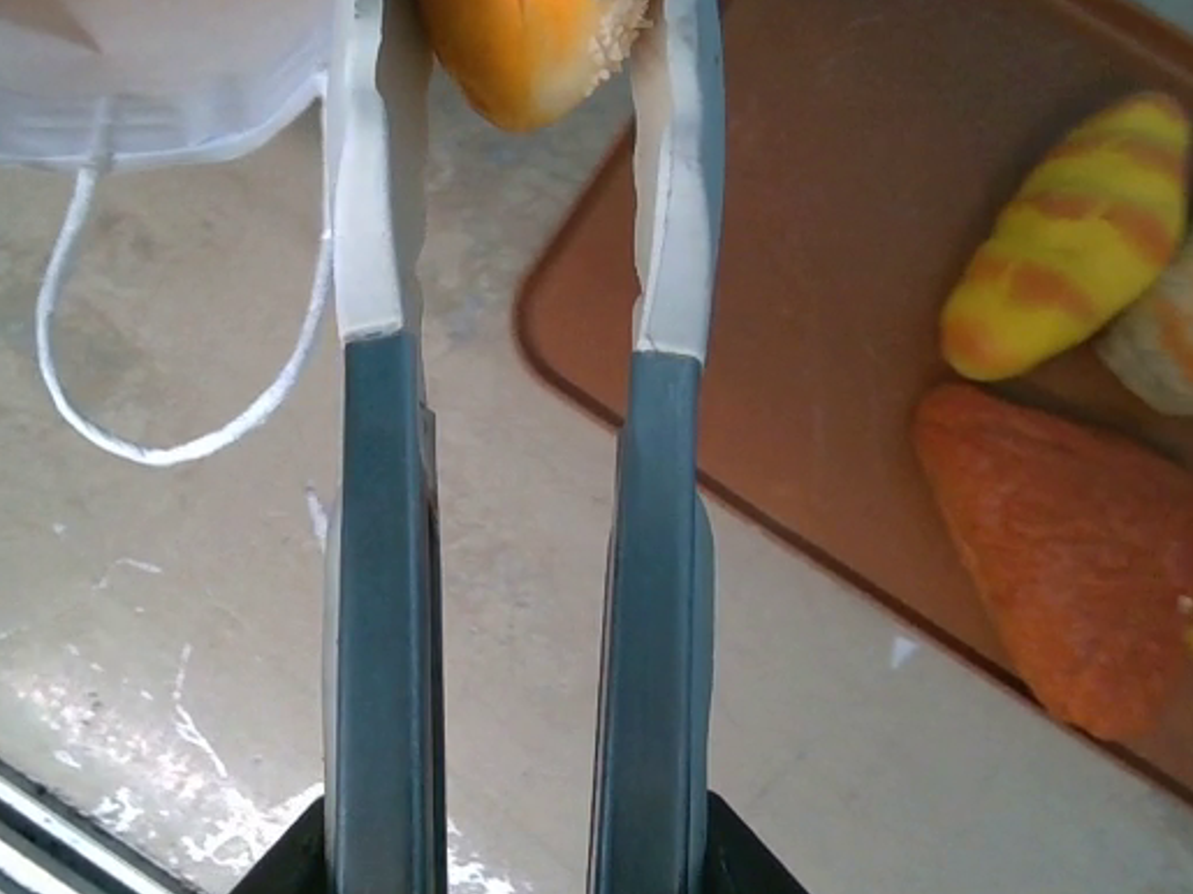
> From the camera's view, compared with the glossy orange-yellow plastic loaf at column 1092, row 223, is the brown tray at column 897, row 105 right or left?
Left.
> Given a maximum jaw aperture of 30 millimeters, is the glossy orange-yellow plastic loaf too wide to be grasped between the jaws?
Yes.
